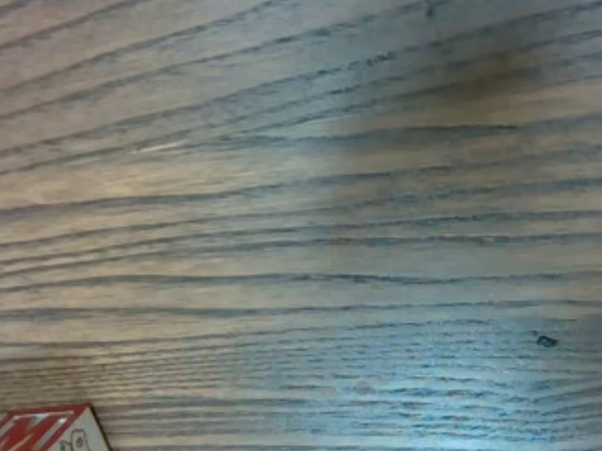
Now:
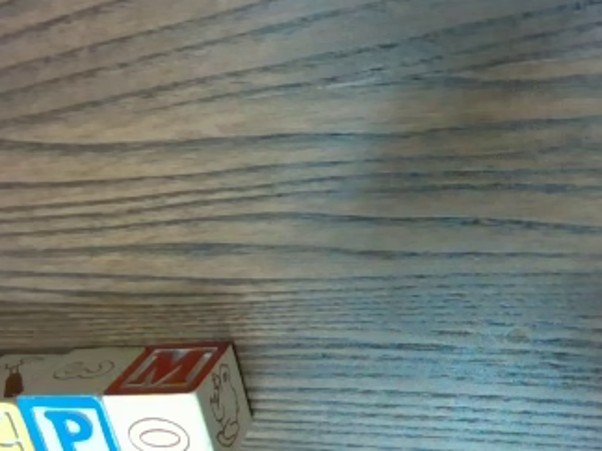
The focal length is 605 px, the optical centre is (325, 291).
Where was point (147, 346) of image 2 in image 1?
[9, 411]
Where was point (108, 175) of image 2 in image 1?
out of view
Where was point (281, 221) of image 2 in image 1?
[118, 284]
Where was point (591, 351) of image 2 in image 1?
[438, 399]
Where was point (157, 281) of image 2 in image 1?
[8, 347]
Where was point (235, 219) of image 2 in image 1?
[73, 284]
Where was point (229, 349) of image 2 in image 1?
[86, 412]
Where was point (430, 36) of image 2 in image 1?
[231, 97]
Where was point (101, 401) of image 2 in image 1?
out of view
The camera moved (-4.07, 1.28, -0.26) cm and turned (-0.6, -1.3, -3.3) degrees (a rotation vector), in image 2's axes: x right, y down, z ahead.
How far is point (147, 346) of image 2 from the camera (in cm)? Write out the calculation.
In image 1: (9, 411)
Lens distortion: small
Corrected for the turn = (9, 411) rotated by (0.6, 1.3, 3.3) degrees = (21, 385)
Shift in x = 21 - 147 = -126 px
Pixels from centre = 21 - 325 = -304 px
Depth = (focal length · move right - pixels from centre · move ahead) / shift = (605 · (-4.07) - (-304) · (-0.26)) / (-126) = (-2462.35 - 79.04) / (-126) = -2541.39 / (-126) = 20.2 cm
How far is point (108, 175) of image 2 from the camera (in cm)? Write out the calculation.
In image 1: out of view, so can't triangulate
Depth by eye ≈ 17.5 cm
